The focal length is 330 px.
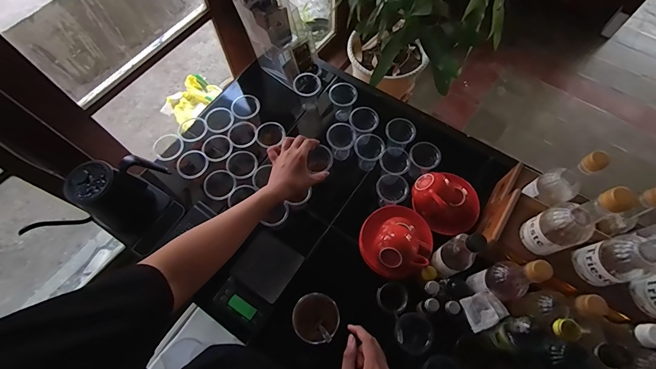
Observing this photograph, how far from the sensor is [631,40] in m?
2.051

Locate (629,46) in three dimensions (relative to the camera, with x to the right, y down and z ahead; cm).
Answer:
(186.0, -84.9, 205.1)

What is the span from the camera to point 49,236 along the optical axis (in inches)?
66.55

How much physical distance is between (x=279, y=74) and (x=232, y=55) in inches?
9.80

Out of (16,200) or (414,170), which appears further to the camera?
(16,200)

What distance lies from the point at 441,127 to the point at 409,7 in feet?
1.087

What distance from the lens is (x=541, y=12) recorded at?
81.54 inches

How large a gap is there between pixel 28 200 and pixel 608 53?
3530 millimetres

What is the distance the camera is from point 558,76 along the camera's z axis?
6.554 ft

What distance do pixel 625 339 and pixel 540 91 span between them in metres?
1.785

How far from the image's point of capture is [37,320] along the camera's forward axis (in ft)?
0.971

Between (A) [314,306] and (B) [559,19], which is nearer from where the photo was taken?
(A) [314,306]

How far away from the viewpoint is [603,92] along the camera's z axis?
2.079 m

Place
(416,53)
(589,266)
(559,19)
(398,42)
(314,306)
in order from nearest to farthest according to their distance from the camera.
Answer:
(589,266)
(314,306)
(398,42)
(416,53)
(559,19)

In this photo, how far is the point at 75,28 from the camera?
6.189ft

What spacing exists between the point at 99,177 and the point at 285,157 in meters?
0.387

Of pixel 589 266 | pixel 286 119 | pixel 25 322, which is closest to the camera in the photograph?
pixel 25 322

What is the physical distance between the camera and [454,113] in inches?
78.24

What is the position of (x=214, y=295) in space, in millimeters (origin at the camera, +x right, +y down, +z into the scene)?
(-255, 251, 749)

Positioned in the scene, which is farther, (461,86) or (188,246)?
(461,86)

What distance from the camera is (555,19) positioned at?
2058 mm

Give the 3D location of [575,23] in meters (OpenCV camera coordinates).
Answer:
(1.523, -0.988, 2.049)

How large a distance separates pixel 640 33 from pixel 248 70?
2.503 meters
